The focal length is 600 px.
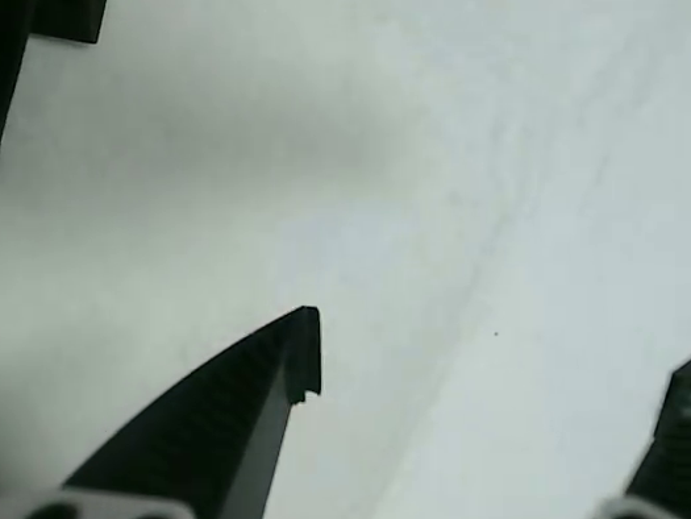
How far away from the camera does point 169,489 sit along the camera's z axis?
81mm

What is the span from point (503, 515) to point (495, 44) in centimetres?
15.9

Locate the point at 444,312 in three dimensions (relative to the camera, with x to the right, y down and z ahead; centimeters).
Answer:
(3.2, 1.7, 19.6)

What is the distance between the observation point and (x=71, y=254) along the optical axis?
0.535ft

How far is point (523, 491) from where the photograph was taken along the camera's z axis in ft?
0.701

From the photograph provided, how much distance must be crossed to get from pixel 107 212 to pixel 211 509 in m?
0.108

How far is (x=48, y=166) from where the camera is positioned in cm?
15.8

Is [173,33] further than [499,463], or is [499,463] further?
[499,463]

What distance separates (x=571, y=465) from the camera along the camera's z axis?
21.8cm

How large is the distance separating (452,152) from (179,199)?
86 millimetres

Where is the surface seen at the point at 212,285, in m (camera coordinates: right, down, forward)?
(-0.039, 0.008, 0.174)

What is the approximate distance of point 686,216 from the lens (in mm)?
218

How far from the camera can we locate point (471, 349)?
0.201 metres

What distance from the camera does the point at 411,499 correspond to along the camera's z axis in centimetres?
20.2

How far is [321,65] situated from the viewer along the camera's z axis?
17.4cm

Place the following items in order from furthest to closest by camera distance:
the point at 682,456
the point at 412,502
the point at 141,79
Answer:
the point at 412,502, the point at 141,79, the point at 682,456

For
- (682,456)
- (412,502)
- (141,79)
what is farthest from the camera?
(412,502)

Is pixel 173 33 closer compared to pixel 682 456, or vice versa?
pixel 682 456

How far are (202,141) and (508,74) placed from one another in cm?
10.0

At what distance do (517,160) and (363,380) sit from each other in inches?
3.43

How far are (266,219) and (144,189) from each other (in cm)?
3.5

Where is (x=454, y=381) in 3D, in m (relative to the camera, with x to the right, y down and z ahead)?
(0.036, 0.040, 0.201)
